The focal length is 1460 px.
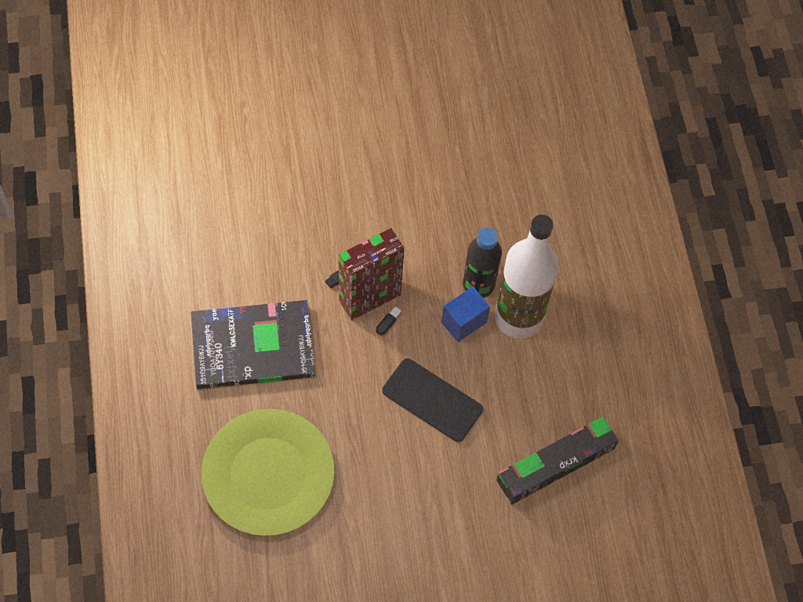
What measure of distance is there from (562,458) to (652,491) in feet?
0.48

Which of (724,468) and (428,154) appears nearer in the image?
(724,468)

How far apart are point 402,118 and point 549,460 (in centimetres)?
64.1

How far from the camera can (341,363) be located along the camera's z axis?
222.1cm

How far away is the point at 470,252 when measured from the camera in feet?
7.15

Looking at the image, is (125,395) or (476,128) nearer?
(125,395)

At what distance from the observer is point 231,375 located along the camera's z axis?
218.9 cm

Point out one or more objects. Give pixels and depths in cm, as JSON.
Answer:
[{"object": "box", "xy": [371, 273], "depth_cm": 214.2}, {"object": "phone", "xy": [432, 400], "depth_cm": 219.2}]

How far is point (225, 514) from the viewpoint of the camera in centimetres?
210.0

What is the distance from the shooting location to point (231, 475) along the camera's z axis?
2.14m

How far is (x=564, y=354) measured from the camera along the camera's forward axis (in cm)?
223.9

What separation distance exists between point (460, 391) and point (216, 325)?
38.5cm

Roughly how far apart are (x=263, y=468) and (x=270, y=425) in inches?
2.58

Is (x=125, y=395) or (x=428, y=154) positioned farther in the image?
(x=428, y=154)

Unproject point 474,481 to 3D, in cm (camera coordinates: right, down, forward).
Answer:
(10.7, 26.6, 214.8)

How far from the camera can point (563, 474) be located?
2142mm

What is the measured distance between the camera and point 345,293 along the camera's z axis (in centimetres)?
220.0

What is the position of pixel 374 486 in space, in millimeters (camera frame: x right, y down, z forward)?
(-40, 271, 2140)
